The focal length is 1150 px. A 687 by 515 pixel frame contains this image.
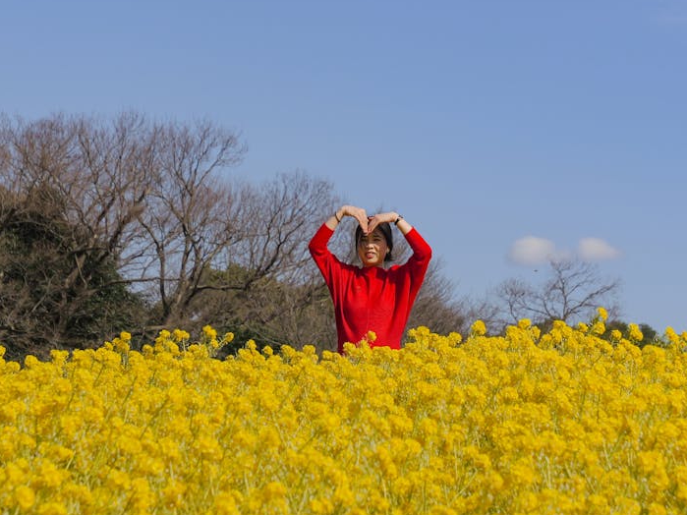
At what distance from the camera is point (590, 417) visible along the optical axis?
19.0 ft

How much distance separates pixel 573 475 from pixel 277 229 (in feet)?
101

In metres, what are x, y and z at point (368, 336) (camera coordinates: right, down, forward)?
(0.18, 0.58, 8.51)

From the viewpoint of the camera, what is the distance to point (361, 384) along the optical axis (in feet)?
20.4

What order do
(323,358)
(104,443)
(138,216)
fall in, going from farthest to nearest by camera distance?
(138,216), (323,358), (104,443)

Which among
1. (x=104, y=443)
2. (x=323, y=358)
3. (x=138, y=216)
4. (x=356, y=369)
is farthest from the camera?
(x=138, y=216)

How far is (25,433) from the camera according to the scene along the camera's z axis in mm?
6017

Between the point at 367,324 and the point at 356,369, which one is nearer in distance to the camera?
the point at 356,369

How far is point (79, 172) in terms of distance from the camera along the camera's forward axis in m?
34.9

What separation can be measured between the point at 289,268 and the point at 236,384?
27977 millimetres

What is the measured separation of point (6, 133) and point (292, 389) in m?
31.6

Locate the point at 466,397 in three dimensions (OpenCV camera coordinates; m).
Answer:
(0.70, 0.79, 6.54)

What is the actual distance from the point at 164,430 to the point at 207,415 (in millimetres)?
243

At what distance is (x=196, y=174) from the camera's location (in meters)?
36.0

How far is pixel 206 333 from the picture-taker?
29.6ft

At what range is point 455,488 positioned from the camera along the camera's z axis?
525cm

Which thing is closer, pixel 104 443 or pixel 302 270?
pixel 104 443

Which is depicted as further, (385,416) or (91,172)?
(91,172)

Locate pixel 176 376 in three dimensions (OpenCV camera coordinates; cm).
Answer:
(-102, 73, 708)

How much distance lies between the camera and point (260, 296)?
35255 millimetres

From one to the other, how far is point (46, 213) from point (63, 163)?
1617mm

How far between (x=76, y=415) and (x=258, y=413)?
3.58 feet

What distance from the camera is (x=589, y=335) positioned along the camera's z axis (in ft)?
28.8
